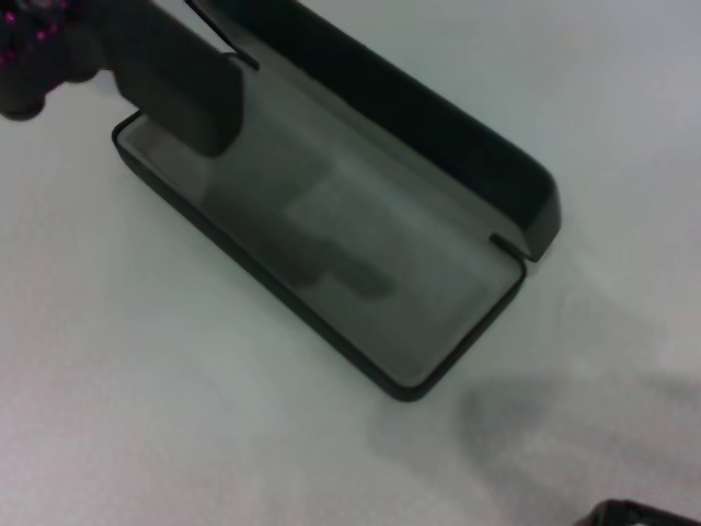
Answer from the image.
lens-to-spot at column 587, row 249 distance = 25.4 cm
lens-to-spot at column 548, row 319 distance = 23.9 cm
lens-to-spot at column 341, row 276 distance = 24.5 cm
